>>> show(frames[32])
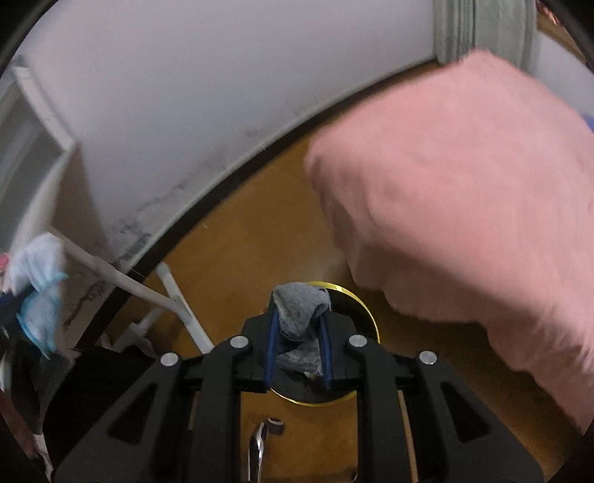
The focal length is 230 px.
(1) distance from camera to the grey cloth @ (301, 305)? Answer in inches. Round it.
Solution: 4
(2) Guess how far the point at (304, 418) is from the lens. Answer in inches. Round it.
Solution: 20
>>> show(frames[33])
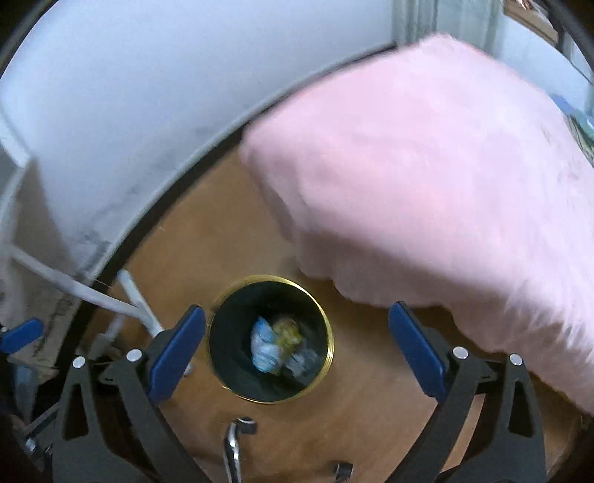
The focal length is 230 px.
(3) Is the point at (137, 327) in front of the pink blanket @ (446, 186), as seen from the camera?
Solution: no
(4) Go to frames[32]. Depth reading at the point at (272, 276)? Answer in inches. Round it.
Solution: 30
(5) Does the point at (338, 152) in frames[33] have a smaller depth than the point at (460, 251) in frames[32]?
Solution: no
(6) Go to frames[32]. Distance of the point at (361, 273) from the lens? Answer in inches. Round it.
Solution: 18
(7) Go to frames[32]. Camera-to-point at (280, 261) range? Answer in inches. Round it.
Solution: 31
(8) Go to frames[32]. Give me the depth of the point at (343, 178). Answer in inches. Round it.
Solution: 15
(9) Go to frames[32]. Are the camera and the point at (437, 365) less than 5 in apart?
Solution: yes
